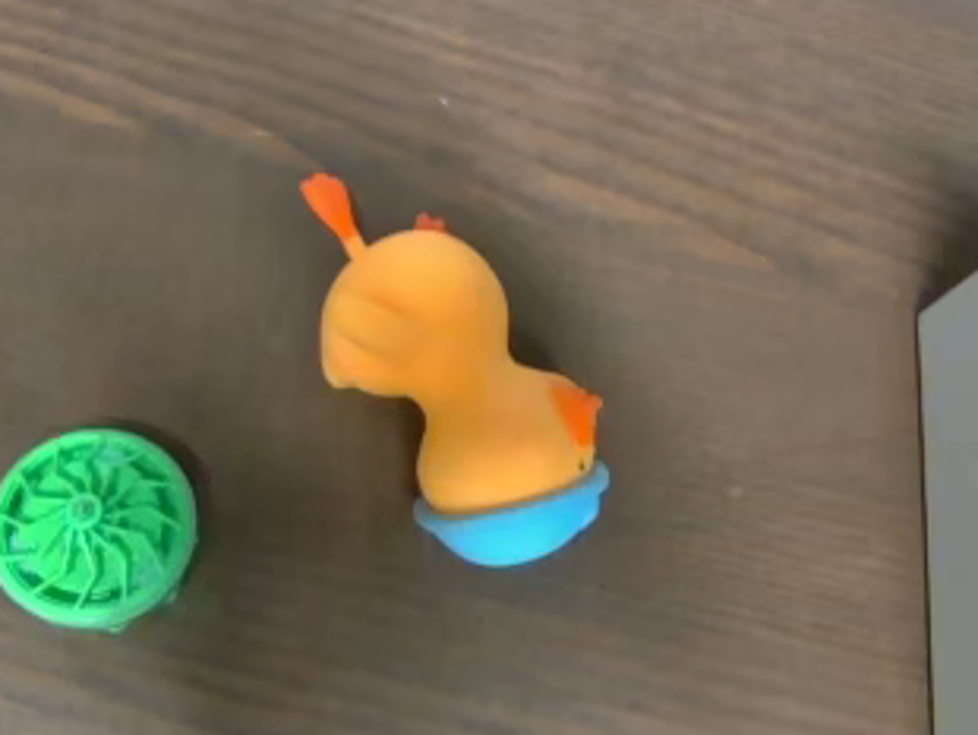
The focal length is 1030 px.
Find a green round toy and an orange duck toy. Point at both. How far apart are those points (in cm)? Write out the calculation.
Green round toy: at (96, 506), depth ~ 26.0 cm
Orange duck toy: at (509, 474), depth ~ 26.6 cm
Difference across the image ~ 10.5 cm
Depth difference = 26.6 - 26.0 = 0.6 cm
Total distance = sqrt(difference across the image**2 + depth difference**2) = sqrt(10.5**2 + 0.6**2) = 10.5 cm
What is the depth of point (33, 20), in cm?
33.9
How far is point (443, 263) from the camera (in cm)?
27.9
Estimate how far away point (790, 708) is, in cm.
30.4
